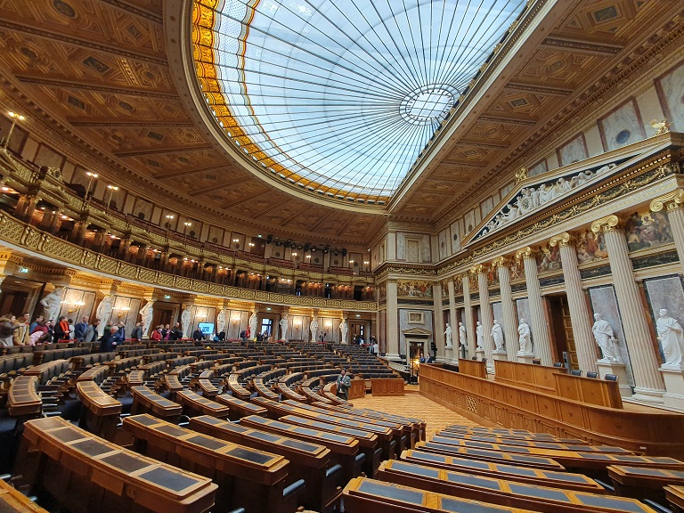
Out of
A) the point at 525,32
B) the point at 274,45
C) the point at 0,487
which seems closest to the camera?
the point at 0,487

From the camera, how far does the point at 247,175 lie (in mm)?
19342

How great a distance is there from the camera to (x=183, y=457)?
7.04 ft

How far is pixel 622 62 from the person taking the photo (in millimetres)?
10641

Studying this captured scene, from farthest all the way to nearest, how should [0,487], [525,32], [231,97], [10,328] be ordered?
1. [231,97]
2. [525,32]
3. [10,328]
4. [0,487]

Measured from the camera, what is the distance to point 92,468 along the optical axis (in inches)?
61.5

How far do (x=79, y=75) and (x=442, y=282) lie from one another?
73.4 ft

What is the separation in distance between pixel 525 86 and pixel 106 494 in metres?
16.1

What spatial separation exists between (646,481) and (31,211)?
17884mm

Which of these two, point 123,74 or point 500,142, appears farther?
point 500,142

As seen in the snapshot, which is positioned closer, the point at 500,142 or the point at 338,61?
the point at 338,61

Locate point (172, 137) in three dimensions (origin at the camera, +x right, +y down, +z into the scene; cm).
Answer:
(-897, -627, 1561)

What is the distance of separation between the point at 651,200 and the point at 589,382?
20.7 feet

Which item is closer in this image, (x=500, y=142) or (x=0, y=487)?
(x=0, y=487)

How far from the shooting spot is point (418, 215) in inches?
924

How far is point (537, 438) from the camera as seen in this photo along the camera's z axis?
479 cm

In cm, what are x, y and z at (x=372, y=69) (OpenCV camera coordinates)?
(142, -866, 1375)

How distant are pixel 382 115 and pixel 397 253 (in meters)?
10.3

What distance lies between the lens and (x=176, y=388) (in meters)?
4.29

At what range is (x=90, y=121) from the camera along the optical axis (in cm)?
1407

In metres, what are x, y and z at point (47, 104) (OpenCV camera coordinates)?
(-12.92, -6.66, 12.97)

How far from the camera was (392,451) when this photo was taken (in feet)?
11.7

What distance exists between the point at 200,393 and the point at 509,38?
14.3 metres
